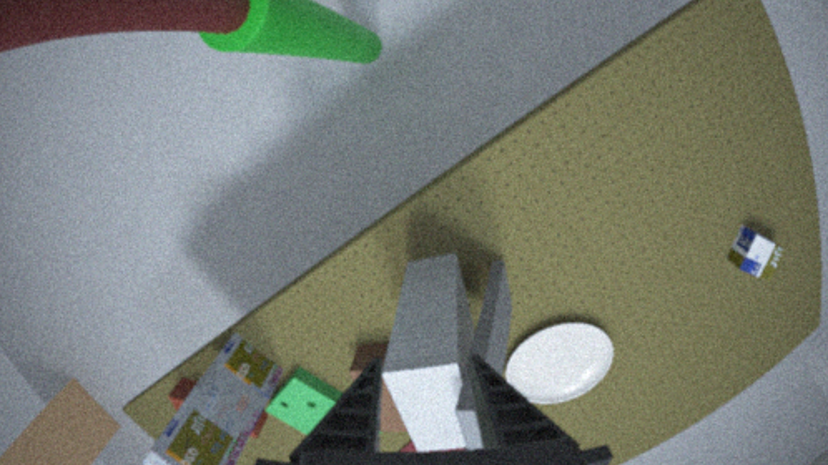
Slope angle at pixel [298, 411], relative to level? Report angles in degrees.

around 0 deg

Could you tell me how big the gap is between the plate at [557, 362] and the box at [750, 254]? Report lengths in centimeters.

around 19.2 cm

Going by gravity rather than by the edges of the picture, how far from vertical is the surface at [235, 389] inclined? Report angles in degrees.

around 0 deg

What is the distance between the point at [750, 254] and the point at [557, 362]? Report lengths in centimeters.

around 28.8 cm

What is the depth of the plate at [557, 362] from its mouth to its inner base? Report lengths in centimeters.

around 1.2 cm

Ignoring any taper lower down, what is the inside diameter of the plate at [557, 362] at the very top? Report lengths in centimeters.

around 13.5 cm

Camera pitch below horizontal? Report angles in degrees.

around 66 deg

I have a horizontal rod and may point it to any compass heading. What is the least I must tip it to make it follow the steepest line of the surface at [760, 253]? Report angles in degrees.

around 1 deg

